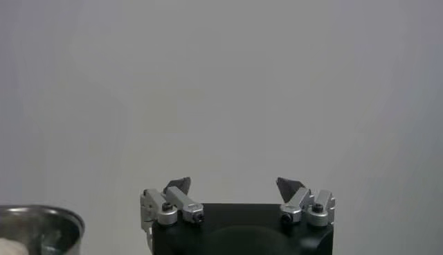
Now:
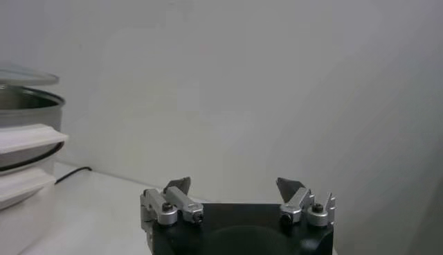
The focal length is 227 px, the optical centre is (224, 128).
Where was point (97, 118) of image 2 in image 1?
[125, 215]
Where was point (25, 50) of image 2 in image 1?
[58, 152]
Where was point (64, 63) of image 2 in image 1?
[92, 161]
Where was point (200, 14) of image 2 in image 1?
[222, 101]
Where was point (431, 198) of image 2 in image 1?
out of view
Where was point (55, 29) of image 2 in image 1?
[84, 130]
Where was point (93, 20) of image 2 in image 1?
[118, 118]
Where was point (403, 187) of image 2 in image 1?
out of view
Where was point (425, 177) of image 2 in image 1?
out of view
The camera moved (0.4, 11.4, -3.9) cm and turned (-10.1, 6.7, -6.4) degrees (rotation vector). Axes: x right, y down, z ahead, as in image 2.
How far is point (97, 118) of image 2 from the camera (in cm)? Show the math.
In image 1: (125, 215)
Lens distortion: small
Corrected for the turn = (125, 215) rotated by (10.1, -6.7, 6.4) degrees = (90, 163)
Shift in y = 163 - 118 = 45 px
Pixels from centre = 163 - 128 = 35 px
Depth = (focal length · move down - pixels from centre · move ahead) / shift = (227 · 11.4 - 35 · (-3.9)) / 45 = (2587.8 - (-136.5)) / 45 = 2724.3 / 45 = 60.5 cm
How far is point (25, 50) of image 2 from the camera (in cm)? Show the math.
In image 1: (58, 152)
Lens distortion: small
Corrected for the turn = (58, 152) rotated by (10.1, -6.7, 6.4) degrees = (13, 90)
Shift in y = 90 - 50 = 40 px
Pixels from centre = 90 - 128 = -38 px
Depth = (focal length · move down - pixels from centre · move ahead) / shift = (227 · 11.4 - (-38) · (-3.9)) / 40 = (2587.8 - 148.2) / 40 = 2439.6 / 40 = 61.0 cm
